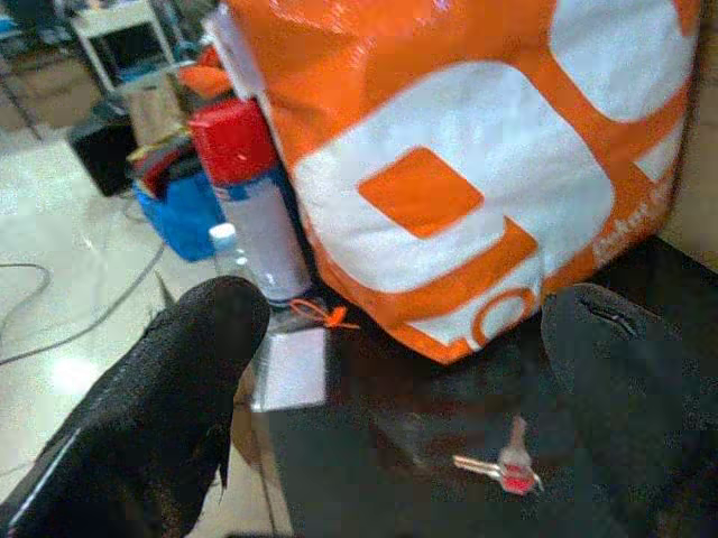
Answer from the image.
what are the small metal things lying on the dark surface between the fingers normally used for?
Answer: They're keys, used for opening and closing locks.
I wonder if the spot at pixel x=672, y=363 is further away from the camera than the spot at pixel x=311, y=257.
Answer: no
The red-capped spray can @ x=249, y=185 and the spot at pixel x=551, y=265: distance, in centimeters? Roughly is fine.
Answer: 25 centimeters
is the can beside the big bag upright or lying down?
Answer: Upright
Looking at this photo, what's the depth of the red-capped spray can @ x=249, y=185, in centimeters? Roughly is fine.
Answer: 39 centimeters
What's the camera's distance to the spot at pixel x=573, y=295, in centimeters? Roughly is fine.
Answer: 9 centimeters
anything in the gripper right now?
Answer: No, nothing held between the fingers
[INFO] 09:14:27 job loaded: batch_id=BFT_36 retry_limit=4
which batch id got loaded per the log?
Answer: BFT_36
